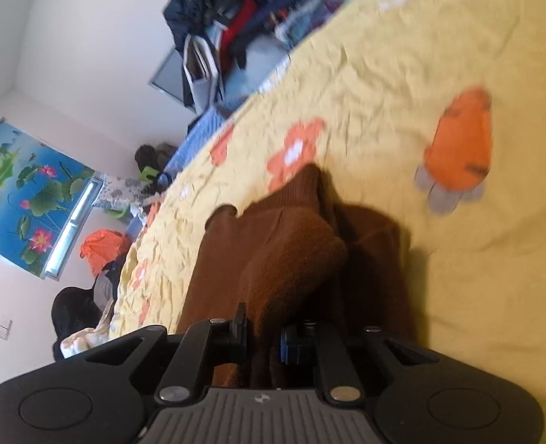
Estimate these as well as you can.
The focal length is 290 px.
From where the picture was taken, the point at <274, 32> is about 1619 millimeters away.
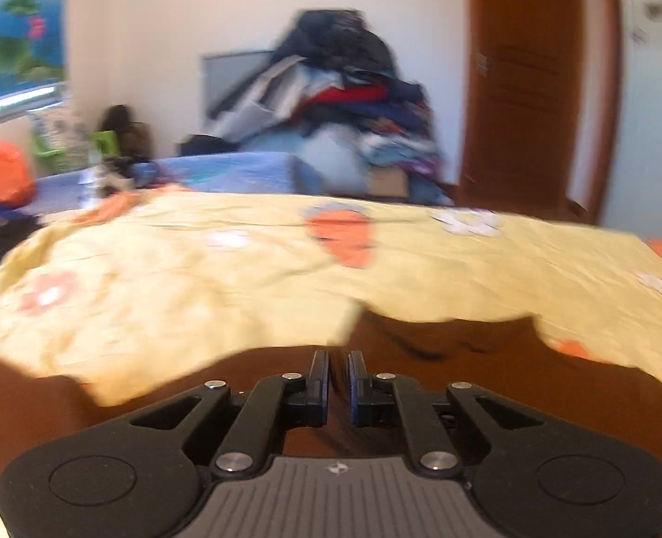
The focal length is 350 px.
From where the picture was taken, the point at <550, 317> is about 276 millimeters away.
